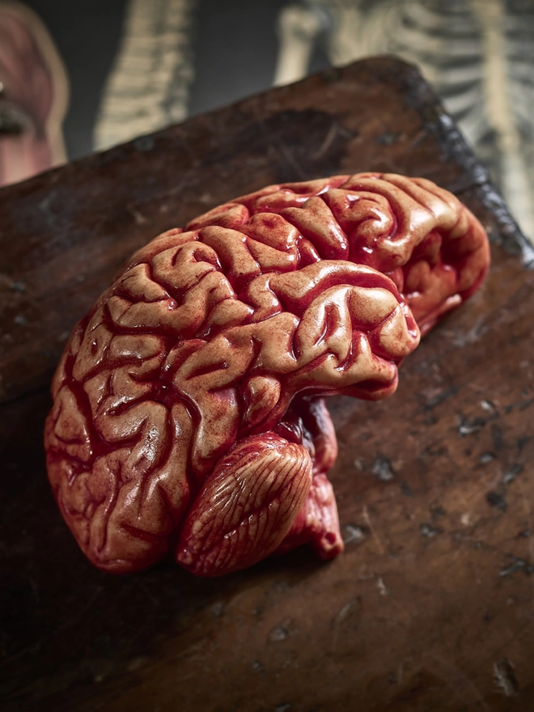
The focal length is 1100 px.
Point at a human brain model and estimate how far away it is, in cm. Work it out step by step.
Pixel: (246, 367)
Edge pixels: (78, 539), (430, 183)
Size in pixels = √((430 − 78)² + (539 − 183)²) = 501 px
Actual size ≈ 15.5 cm
Depth = focal length × actual size / size in pixels = 1100 × 15.5 / 501 = 34.0 cm
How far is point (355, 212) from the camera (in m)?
0.36
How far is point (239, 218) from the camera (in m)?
0.36
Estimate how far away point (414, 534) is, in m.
0.39
